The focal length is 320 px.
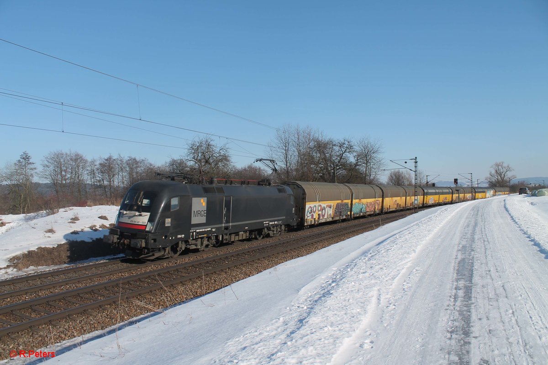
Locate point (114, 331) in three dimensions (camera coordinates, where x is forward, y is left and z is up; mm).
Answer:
(6836, 3375, -3153)

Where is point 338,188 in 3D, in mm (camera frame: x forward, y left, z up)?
(26875, -5335, -475)

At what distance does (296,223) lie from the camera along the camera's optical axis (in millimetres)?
22609

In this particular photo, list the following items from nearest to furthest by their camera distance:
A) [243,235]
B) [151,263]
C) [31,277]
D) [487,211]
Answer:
[31,277] < [151,263] < [243,235] < [487,211]

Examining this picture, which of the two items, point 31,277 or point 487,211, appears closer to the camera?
point 31,277

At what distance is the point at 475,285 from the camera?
666cm

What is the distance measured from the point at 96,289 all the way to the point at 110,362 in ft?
17.5

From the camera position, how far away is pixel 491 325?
4.74 meters

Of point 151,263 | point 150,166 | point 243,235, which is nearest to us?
point 151,263

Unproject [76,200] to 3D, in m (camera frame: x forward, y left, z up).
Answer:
(34.16, 20.87, -1.91)

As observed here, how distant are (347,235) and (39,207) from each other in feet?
78.8

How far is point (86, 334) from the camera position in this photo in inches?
267

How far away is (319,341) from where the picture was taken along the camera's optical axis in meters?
4.22

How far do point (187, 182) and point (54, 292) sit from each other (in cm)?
628

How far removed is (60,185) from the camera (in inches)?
1961

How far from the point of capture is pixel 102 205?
2392 centimetres

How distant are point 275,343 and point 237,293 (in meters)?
3.50

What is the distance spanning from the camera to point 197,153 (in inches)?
1406

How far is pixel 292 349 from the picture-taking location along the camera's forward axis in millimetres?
4035

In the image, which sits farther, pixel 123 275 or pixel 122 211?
pixel 122 211

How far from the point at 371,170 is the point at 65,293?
60938 mm

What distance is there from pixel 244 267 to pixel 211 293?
384 cm

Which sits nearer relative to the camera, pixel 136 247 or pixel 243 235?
pixel 136 247
